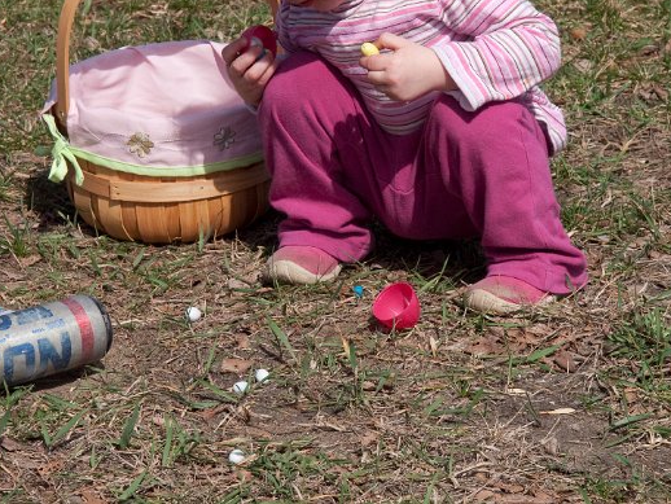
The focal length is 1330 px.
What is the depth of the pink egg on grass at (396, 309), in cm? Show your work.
Endpoints: (371, 308), (420, 308)
True span ≈ 10.9 cm
Apparent span = 420 - 371 = 49 px
Distance = focal length · true span / apparent span = 1330 · 10.9 / 49 = 295.9 cm
